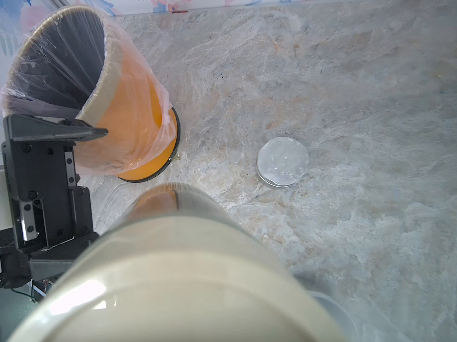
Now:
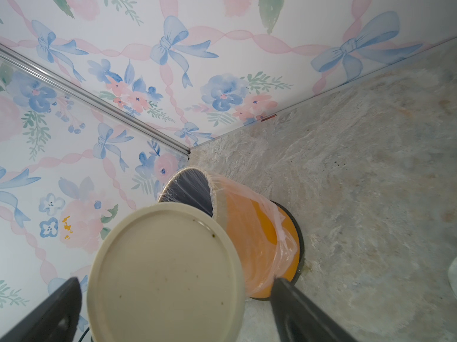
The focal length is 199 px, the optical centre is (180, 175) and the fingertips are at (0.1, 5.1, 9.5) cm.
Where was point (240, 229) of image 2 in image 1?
[131, 95]
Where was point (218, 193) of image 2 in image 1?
[113, 42]
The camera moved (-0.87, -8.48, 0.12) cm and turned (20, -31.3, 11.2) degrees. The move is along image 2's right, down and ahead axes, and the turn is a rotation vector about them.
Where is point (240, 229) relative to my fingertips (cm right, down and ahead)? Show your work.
Match in image 1: (131, 95)
Lens distortion: small, but non-square pixels can throw off triangulation
Depth ≈ 33.4 cm
Right of the camera ≈ 10.0 cm
Down from the camera ≈ 8.4 cm
From the fingertips = (right, down, depth) − fingertips = (10.0, 8.4, 33.4) − (0.1, 5.1, 9.5) = (9.9, 3.3, 23.9) cm
Would closing now pinch that exact spot? no
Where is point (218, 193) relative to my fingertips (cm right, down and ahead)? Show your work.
Match in image 1: (113, 42)
Lens distortion: small, but non-square pixels can throw off triangulation
Depth ≈ 33.4 cm
Right of the camera ≈ 6.2 cm
Down from the camera ≈ 2.8 cm
From the fingertips = (right, down, depth) − fingertips = (6.2, 2.8, 33.4) − (0.1, 5.1, 9.5) = (6.1, -2.3, 23.9) cm
Would closing now pinch that exact spot? no
